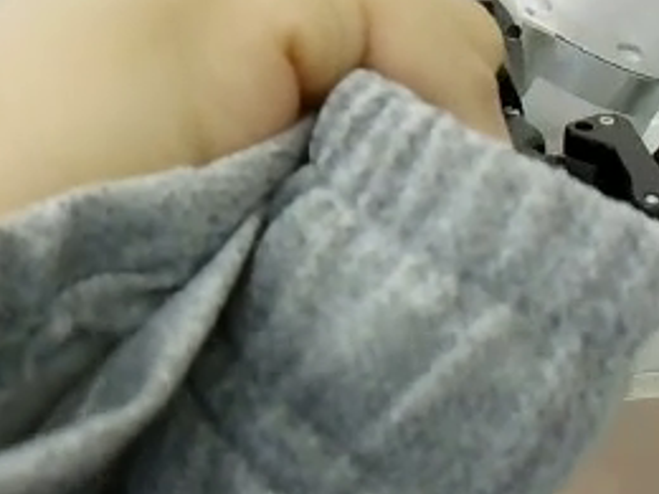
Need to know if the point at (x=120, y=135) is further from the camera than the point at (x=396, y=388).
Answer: Yes.
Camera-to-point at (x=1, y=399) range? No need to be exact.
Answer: By my estimate, the point at (x=1, y=399) is 9 centimetres from the camera.
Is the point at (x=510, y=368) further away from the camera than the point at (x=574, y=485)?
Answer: No.
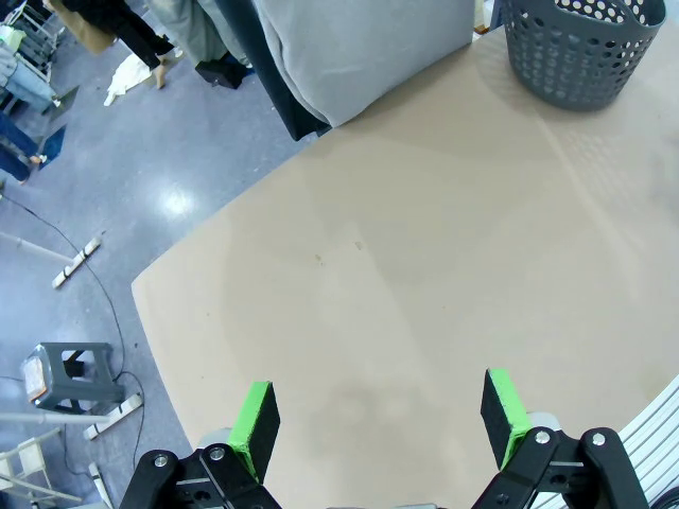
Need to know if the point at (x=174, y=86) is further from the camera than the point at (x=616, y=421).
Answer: Yes.
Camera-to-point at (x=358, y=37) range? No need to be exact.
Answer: By my estimate, the point at (x=358, y=37) is 42 centimetres from the camera.
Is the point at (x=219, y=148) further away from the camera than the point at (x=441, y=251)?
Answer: Yes.
